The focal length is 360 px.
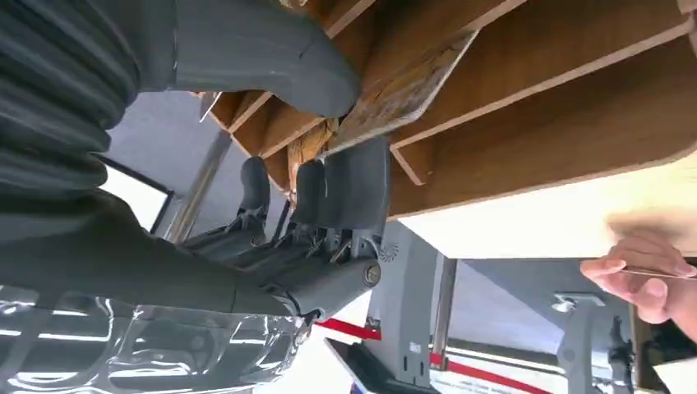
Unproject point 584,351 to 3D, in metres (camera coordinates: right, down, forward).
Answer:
(1.900, 1.230, 2.837)

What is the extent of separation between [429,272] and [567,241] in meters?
1.041

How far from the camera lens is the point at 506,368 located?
17.599ft

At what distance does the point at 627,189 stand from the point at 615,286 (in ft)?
0.372

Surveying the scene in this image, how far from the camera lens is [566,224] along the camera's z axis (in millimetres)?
430

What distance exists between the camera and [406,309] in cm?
132.6

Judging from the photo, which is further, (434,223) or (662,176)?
(434,223)

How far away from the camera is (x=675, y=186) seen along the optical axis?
12.51 inches

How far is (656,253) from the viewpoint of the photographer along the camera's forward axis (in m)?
0.364

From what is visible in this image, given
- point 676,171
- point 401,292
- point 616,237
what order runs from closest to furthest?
point 676,171 → point 616,237 → point 401,292

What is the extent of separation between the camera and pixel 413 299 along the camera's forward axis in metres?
1.369

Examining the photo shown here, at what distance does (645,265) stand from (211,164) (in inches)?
48.46

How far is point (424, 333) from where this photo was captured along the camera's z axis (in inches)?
53.51

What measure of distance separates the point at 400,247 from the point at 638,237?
1099 mm

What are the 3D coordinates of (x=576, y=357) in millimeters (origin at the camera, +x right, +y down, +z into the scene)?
(1858, 1293, 2875)

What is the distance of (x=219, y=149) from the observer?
4.260 feet

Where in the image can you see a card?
(408, 89)

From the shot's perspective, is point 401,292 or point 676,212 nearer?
point 676,212
